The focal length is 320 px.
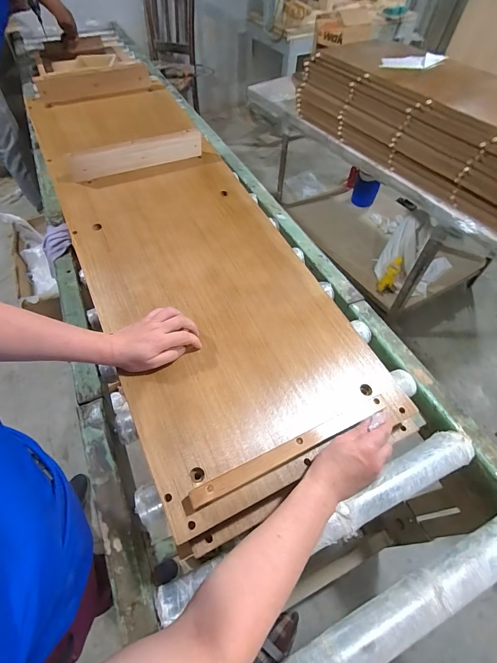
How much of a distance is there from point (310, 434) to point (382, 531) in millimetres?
710

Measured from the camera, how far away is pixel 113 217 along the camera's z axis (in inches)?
26.34

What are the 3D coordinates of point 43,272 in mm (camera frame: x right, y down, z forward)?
(-840, -236, 1271)

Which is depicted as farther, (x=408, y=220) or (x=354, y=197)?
(x=354, y=197)

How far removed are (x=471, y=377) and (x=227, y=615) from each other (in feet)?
5.435

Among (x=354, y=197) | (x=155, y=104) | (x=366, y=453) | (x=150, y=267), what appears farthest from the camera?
(x=354, y=197)

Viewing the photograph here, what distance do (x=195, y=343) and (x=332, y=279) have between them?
1.637ft

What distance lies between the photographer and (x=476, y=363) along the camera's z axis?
158.7 cm

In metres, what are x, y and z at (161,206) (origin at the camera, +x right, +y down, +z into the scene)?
(-0.193, -0.273, 0.700)

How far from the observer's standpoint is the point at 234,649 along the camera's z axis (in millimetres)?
266

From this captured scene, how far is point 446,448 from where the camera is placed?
23.17 inches

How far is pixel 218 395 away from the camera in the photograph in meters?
0.489

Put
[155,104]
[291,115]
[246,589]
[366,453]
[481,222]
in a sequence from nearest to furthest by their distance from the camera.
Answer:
[246,589] → [366,453] → [155,104] → [481,222] → [291,115]

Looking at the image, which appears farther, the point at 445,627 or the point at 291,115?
the point at 291,115

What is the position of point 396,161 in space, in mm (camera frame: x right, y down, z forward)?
(534, -615, 1203)

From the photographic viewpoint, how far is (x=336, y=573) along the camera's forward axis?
0.882m

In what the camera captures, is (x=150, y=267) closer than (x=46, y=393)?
Yes

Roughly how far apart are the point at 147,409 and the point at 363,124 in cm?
131.6

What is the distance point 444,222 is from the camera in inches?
45.01

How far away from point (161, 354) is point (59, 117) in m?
0.820

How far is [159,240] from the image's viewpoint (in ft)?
2.120

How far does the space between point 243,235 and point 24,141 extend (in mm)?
1550

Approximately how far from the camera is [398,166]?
120.8cm
